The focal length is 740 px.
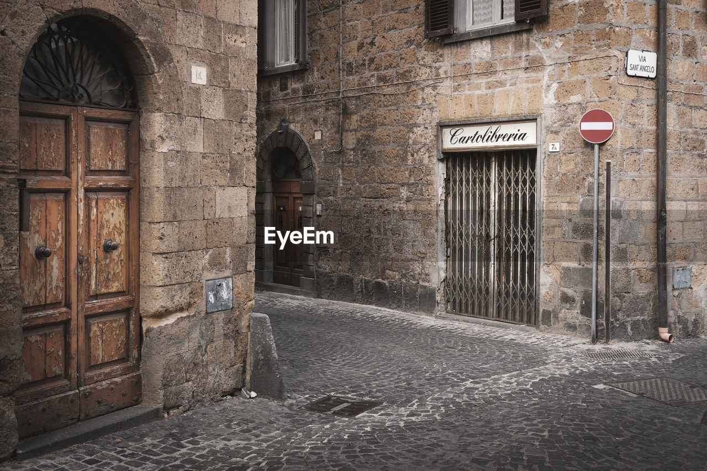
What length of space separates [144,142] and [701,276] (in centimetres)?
743

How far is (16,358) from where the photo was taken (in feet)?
15.5

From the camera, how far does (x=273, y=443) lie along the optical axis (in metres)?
5.33

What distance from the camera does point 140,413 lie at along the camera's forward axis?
5688 mm

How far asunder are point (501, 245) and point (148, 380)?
5994mm

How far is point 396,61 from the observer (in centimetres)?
1155

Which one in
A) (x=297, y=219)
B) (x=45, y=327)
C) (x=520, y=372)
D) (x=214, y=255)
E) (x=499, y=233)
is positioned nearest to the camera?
(x=45, y=327)

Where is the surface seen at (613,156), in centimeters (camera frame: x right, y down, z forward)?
(316, -96, 898)

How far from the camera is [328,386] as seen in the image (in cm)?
693

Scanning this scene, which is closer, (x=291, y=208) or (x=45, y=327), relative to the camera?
(x=45, y=327)

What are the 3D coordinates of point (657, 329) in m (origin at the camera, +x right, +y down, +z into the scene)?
(3.79, 1.17, 9.24)

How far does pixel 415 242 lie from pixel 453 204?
2.87 ft

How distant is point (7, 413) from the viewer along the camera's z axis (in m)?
4.65

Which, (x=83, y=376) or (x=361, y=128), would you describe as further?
(x=361, y=128)

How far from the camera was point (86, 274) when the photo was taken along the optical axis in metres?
5.45

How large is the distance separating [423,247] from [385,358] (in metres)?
3.42

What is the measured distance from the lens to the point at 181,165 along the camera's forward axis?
596 centimetres

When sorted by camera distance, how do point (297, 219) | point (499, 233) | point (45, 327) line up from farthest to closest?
point (297, 219) > point (499, 233) > point (45, 327)

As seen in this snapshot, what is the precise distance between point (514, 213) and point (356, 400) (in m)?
4.71

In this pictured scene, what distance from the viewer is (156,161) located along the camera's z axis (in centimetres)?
575

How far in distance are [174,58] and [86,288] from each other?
1.91 m

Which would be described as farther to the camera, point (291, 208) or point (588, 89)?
point (291, 208)

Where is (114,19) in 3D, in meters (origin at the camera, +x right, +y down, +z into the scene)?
(-1.71, -1.55, 5.32)
